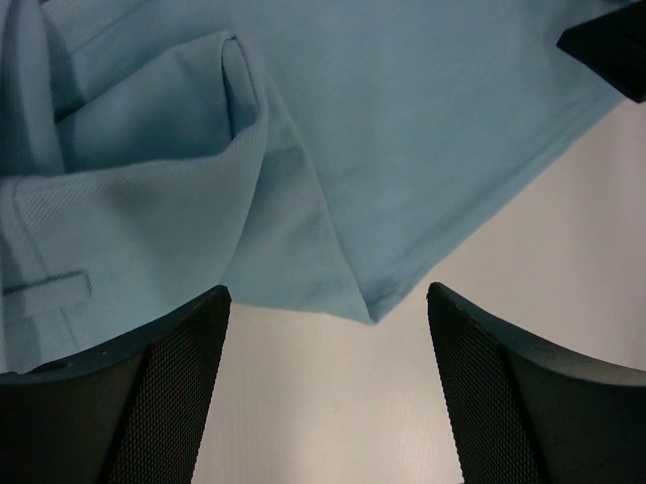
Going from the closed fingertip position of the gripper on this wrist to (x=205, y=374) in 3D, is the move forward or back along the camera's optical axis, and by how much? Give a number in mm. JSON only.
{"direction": "back", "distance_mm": 29}

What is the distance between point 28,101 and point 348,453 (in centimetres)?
34.0

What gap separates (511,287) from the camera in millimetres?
364

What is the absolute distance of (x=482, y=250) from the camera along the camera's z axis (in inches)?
13.44

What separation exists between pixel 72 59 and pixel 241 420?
0.851 ft

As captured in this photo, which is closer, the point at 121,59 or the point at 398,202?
the point at 121,59

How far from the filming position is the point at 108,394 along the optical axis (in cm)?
6.9

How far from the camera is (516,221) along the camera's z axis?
1.141 feet

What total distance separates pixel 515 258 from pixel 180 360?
33.1 centimetres

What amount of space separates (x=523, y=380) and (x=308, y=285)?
219 mm

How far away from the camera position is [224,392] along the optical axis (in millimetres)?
287

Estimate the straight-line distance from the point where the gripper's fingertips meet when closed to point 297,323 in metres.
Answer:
0.153

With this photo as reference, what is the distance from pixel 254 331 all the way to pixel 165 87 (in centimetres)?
16.9

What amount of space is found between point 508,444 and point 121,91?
0.236 m

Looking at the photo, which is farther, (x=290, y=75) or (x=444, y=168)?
(x=444, y=168)

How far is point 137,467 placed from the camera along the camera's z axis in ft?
0.262

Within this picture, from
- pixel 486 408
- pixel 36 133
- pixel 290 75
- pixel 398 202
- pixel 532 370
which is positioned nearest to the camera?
pixel 532 370

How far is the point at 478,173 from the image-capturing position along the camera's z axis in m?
0.320

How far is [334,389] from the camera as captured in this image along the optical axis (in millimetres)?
322

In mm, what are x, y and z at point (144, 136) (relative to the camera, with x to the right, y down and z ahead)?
(-104, -60, 222)

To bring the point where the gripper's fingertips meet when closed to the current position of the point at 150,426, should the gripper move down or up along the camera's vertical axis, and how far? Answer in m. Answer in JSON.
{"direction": "down", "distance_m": 0.021}

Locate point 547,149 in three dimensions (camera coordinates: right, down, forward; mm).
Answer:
(190, -81, 340)

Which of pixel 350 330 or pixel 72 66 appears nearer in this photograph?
pixel 72 66

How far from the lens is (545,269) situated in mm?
375

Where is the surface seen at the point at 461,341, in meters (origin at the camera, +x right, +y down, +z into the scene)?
(0.037, 0.027, 0.109)

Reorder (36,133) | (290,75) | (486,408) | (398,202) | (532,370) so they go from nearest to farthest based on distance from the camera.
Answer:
(532,370)
(486,408)
(36,133)
(290,75)
(398,202)

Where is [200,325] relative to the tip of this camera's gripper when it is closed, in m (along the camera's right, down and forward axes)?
(-0.036, 0.005, -0.034)
